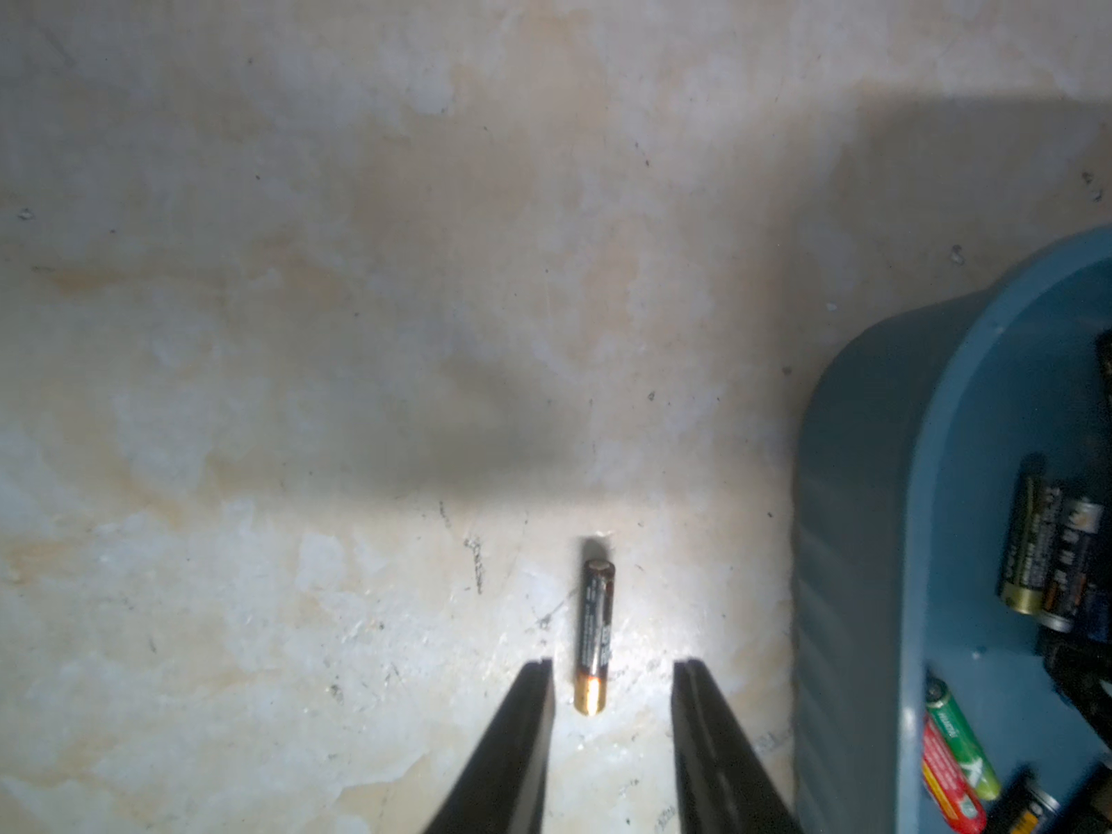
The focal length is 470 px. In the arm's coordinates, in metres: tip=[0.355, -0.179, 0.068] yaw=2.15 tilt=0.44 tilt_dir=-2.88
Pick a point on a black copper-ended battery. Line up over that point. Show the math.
Black copper-ended battery: pixel (597, 571)
Spot straight below the gripper: (604, 591)
Offset right in the image ≈ -0.002 m
Offset up in the image ≈ 0.005 m
Image right, in the arm's axes = (cos(yaw), sin(yaw)) = (cos(2.15), sin(2.15)) = (-0.547, 0.837)
Image up, in the arm's axes = (-sin(yaw), cos(yaw)) = (-0.837, -0.547)
Move = offset right × image right + offset up × image up = -0.002 × (-0.547, 0.837) + 0.005 × (-0.837, -0.547) = (-0.003, -0.004) m
Goal = tip + move = (0.355, -0.179) + (-0.003, -0.004) = (0.352, -0.183) m
Length of the move = √((-0.003)² + (-0.004)²) = 0.005 m
Lined up already (within 0.02 m)? 0.005 < 0.02, so yes
